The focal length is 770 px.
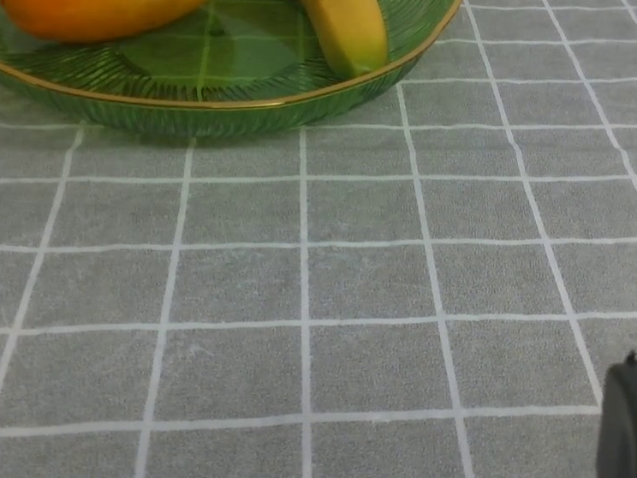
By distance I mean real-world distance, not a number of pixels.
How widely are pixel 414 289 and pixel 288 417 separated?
2.76 inches

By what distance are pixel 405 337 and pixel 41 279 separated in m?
0.13

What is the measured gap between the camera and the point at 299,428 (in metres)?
0.24

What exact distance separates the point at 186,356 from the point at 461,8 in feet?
0.90

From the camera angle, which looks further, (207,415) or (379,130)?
(379,130)

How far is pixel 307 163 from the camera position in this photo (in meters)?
0.34

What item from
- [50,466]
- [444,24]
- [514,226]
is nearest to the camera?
[50,466]

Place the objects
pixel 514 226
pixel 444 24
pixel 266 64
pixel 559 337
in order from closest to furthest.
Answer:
pixel 559 337 < pixel 514 226 < pixel 444 24 < pixel 266 64

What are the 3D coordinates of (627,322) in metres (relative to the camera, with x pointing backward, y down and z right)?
(-0.271, 0.030, 0.110)

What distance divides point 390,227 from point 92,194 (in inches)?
4.74

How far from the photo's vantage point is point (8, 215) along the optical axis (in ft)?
1.02

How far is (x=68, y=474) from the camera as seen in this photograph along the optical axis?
0.759 feet

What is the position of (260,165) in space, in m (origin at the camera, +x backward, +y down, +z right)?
(-0.333, -0.031, -0.025)

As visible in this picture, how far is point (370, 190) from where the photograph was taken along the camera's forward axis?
0.32m

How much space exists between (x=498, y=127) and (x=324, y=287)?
5.12 inches

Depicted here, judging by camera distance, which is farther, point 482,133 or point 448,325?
point 482,133

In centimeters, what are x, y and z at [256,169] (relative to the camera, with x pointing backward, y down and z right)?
(-33.2, -3.0, -2.6)

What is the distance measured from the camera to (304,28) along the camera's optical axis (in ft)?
1.37

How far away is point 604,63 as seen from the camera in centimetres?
39.7

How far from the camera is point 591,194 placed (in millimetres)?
322

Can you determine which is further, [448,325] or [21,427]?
[448,325]

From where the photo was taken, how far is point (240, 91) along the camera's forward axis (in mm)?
372

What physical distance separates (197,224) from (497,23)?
22.1 cm
